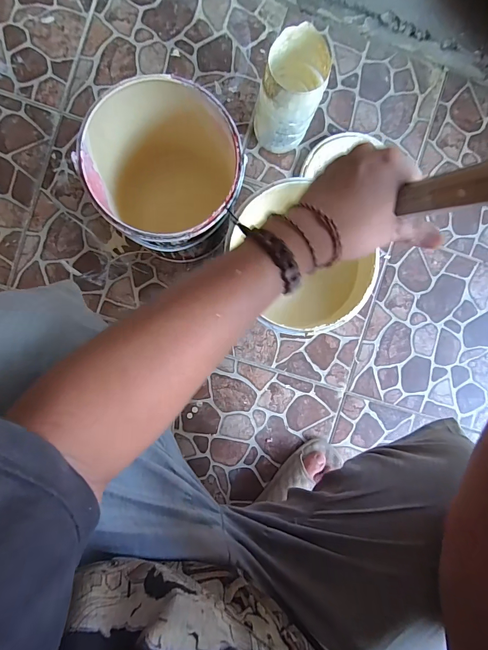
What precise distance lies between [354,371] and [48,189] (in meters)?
0.60

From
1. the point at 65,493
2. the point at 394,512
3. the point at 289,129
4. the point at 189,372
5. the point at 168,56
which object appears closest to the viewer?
the point at 65,493

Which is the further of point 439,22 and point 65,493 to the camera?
point 439,22

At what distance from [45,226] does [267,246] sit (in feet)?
1.60

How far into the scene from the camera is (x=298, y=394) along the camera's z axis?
571 mm

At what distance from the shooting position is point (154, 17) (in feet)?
1.75

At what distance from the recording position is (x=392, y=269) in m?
0.58

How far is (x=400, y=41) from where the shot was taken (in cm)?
55.2

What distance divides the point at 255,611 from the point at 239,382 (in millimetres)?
342

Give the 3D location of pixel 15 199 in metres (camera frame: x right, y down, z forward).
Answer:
(-0.370, -0.204, 0.527)

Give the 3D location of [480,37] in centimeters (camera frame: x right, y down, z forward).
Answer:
(39.5, -47.9, 54.2)

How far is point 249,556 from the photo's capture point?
30.5cm

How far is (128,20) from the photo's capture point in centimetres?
53.1

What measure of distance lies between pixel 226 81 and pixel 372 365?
548 mm

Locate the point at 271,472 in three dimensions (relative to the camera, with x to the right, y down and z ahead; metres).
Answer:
(0.048, 0.258, 0.572)

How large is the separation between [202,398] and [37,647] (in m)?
0.45

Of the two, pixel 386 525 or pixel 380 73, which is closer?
pixel 386 525

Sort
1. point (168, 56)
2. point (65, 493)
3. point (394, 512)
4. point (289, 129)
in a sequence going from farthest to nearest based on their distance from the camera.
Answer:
point (168, 56) → point (289, 129) → point (394, 512) → point (65, 493)

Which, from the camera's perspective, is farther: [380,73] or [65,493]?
[380,73]

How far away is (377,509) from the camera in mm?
269

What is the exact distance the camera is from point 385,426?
1.931ft

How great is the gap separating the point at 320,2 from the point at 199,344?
651mm

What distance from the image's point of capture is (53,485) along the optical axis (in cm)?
14.7
